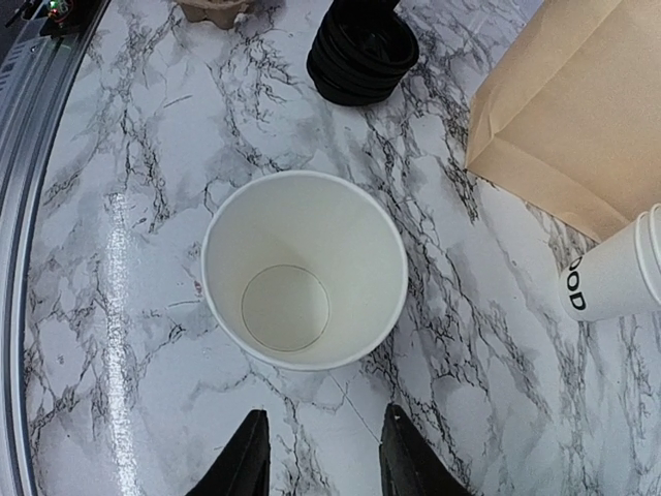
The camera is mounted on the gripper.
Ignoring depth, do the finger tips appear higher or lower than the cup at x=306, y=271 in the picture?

Lower.

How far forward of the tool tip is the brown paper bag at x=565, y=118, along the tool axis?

18.4 cm.

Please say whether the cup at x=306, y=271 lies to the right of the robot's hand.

No.

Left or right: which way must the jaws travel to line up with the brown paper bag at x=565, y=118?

Right.

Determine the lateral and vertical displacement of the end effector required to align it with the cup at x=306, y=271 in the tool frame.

1.2 cm left and 4.1 cm down.

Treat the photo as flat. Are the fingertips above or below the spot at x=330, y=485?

Above.

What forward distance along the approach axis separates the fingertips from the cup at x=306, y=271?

16.0 cm.

